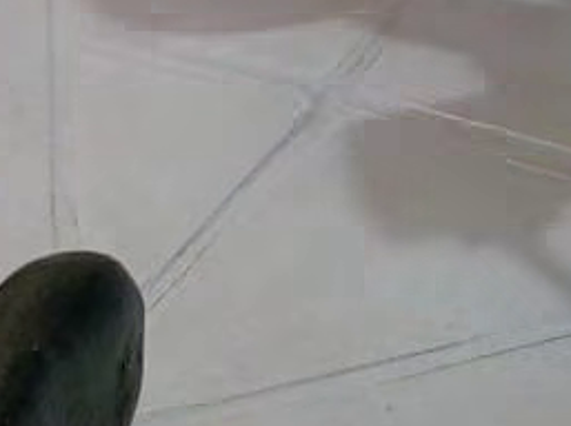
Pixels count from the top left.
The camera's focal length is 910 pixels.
Input: please estimate depth for pixel (461, 138)
Answer in centimetres. A rough figure will do. Use a full sentence.
Output: The camera is separated from pixel (461, 138) by 20cm.
Input: Give me the direct distance from pixel (249, 160) to pixel (461, 138). Answer in centimetres. A rough figure will do. Use a full sentence.
Output: A string stretched from pixel (249, 160) to pixel (461, 138) would measure 5cm.
Input: Give me the range from the camera to pixel (221, 402). Answer in centimetres. A rough figure will do. Use a full sentence.
Output: Pixel (221, 402) has a depth from the camera of 15cm.
Input: In this photo, does pixel (249, 160) lie less than 33cm from the point the shot was taken from? True or false?
Output: True
Input: Pixel (563, 222) is it farther from camera than pixel (536, 364)? True or false?
Output: True
Input: How far off is pixel (452, 227) from whoever took this picture (centimetres)? A rough figure will do. Use a full sentence.
Output: From the lens, pixel (452, 227) is about 17cm away.
Input: please estimate depth for pixel (492, 145)
Answer in centimetres. A rough figure will do. Use a full sentence.
Output: In camera coordinates, pixel (492, 145) has a depth of 20cm.
Input: How far off is pixel (221, 402) from pixel (536, 364) (centimetres)? A rough figure will do. Use a full sentence.
Output: A string stretched from pixel (536, 364) to pixel (221, 402) would measure 5cm.
